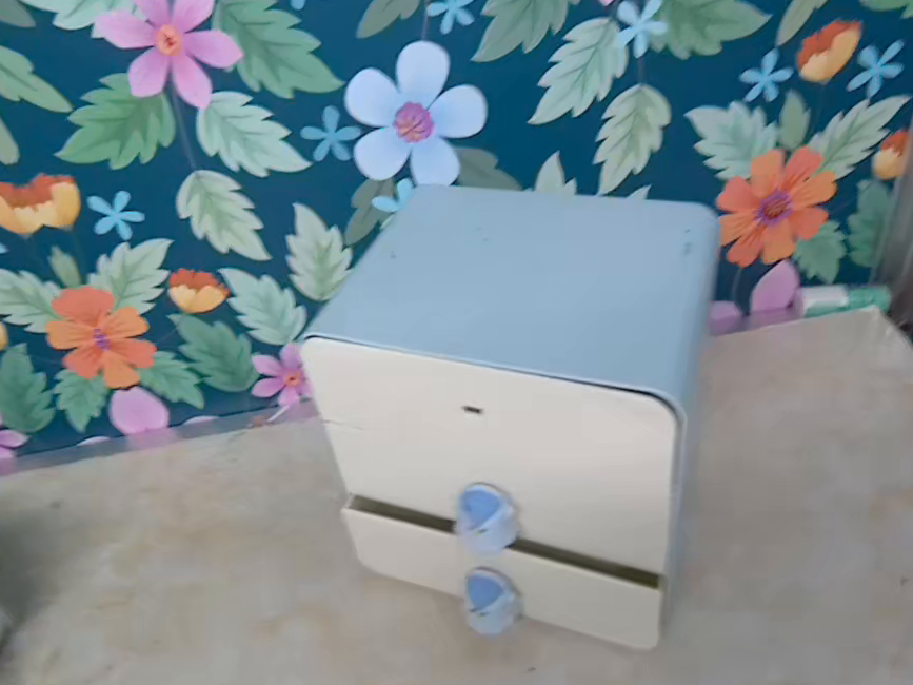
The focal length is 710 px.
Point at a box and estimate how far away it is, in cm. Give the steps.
Location: (505, 338)
Opposite edges: (310, 378), (688, 428)
Size in the image = sqrt((688 - 310)^2 + (428 - 378)^2) = 381 px
True size: about 16.4 cm
Depth = focal length * true size / size in the image = 710 * 16.4 / 381 = 30.6 cm
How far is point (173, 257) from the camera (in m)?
0.472
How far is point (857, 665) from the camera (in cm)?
33.9
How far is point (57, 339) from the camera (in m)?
0.501
